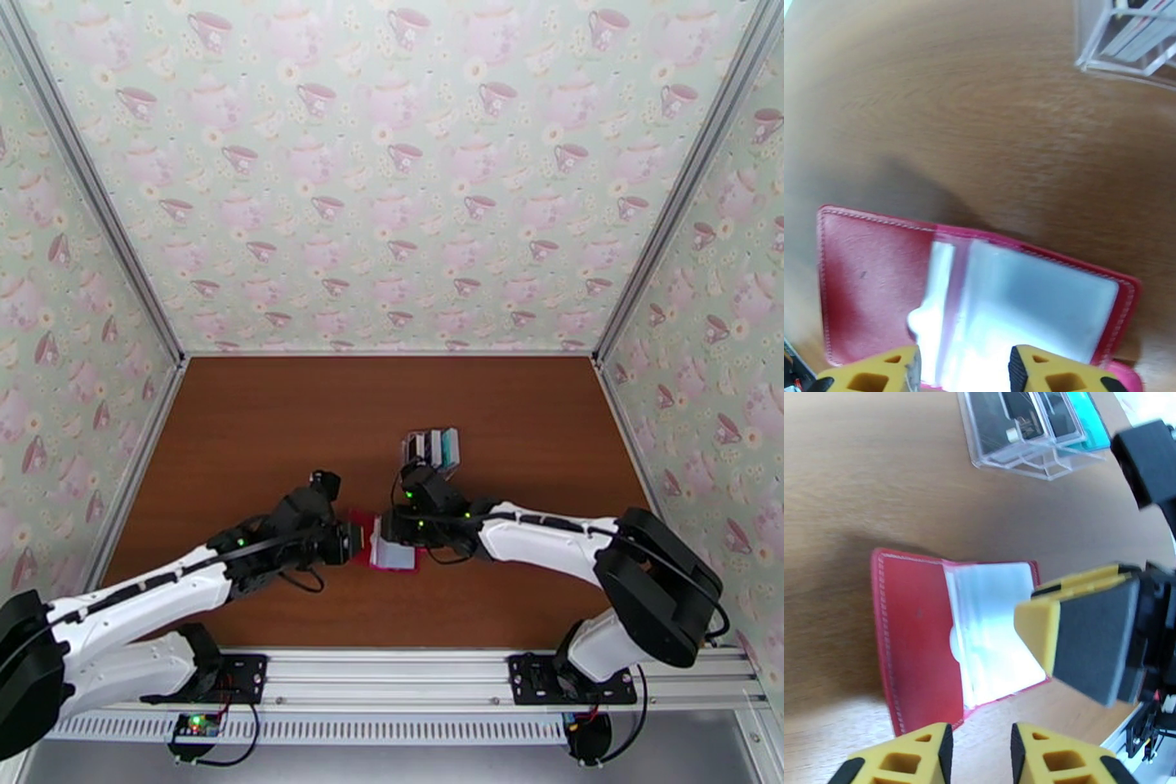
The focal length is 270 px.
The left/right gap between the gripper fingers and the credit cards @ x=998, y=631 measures 7 millimeters right.
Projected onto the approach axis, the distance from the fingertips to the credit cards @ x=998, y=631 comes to 97 millimeters.
